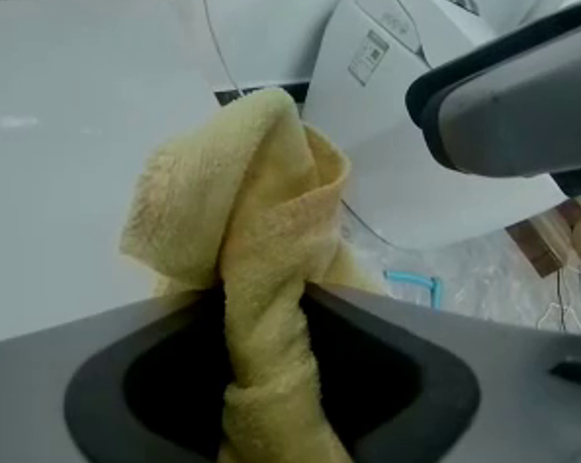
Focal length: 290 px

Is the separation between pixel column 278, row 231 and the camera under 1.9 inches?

no

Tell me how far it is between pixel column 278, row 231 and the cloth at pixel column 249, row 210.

0.4 inches

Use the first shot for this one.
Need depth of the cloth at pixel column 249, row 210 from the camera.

3.6 inches

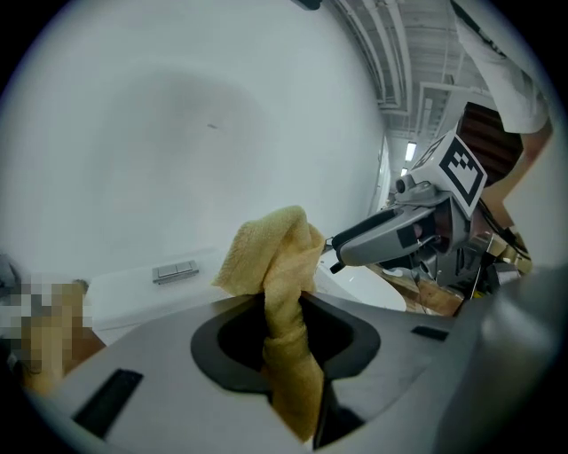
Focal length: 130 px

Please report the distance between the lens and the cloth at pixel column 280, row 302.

3.2 inches

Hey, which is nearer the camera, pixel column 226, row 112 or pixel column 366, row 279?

pixel column 226, row 112

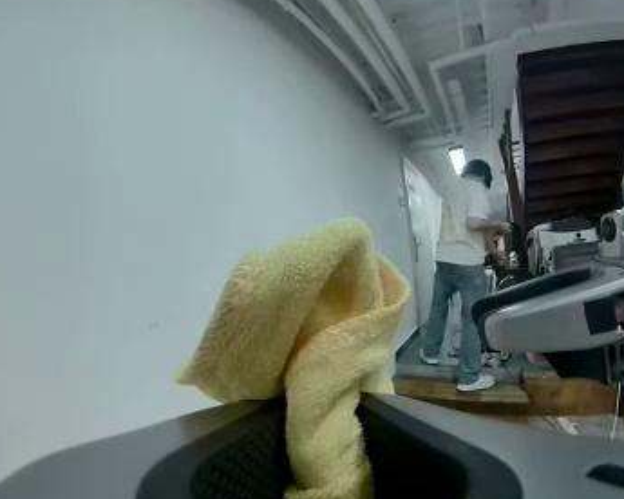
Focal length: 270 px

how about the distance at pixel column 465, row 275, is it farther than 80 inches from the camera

no

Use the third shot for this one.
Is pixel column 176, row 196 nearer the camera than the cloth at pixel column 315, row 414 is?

no

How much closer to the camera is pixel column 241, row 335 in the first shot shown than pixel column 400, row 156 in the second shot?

97.4 inches

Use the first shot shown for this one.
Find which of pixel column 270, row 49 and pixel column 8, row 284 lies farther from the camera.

pixel column 270, row 49

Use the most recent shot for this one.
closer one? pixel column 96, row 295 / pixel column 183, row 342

pixel column 96, row 295

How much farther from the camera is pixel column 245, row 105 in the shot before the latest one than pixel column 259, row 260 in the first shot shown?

9.7 inches

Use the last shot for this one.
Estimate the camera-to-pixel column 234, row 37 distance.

44.3 inches

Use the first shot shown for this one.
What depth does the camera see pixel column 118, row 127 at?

5.4 inches

